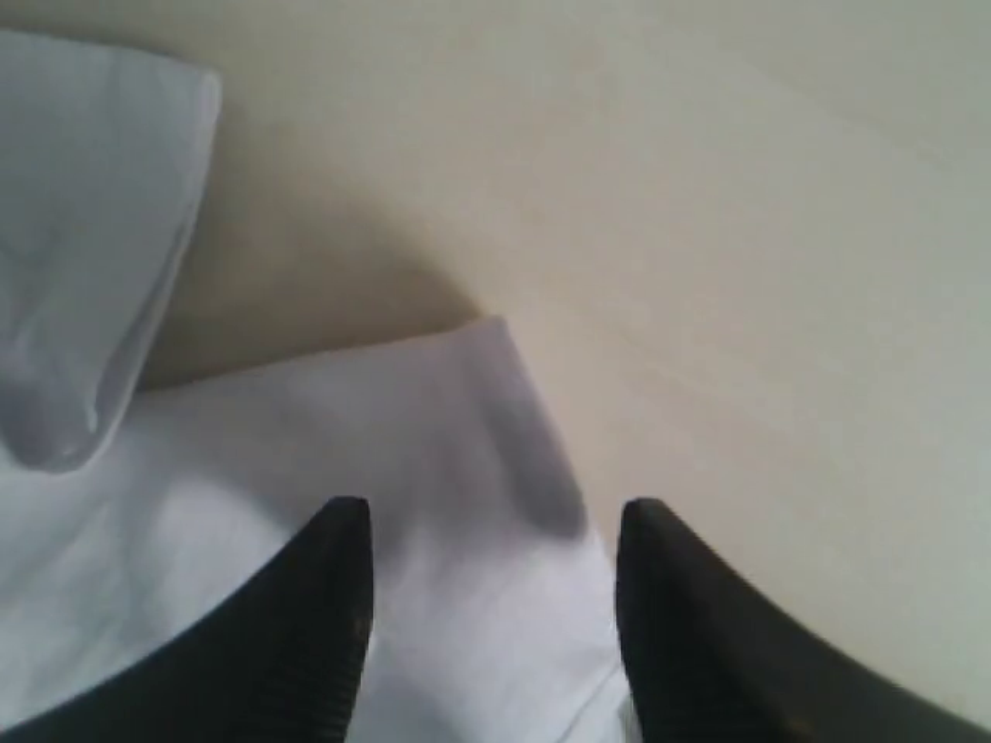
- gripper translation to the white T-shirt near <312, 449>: 33 mm to the left, 3 mm up and 27 mm forward.
